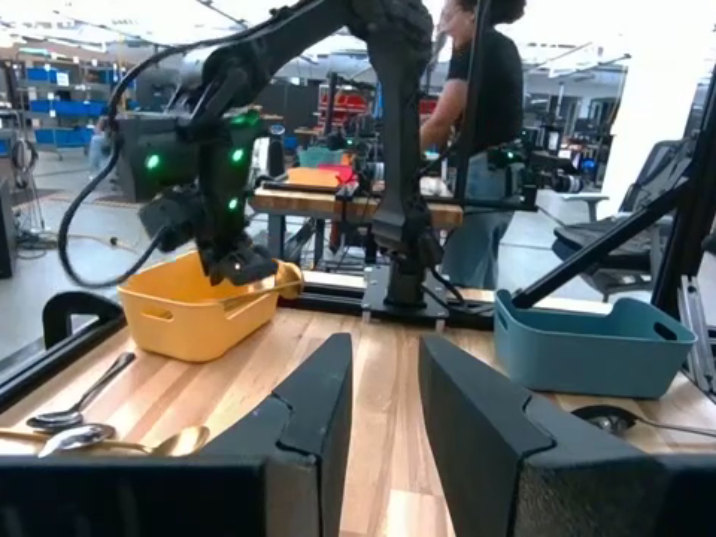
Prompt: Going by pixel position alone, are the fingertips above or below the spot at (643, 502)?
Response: The fingertips appear above the spot at (643, 502) in the photo.

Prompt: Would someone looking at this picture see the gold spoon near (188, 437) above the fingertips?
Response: No.

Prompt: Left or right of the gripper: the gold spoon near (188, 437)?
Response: It's left for the gold spoon near (188, 437).

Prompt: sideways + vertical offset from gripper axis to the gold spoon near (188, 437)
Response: It's 14.5 cm left and 21.7 cm down in the gripper's frame.

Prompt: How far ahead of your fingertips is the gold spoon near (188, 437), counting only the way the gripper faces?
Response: 24.1 cm more.

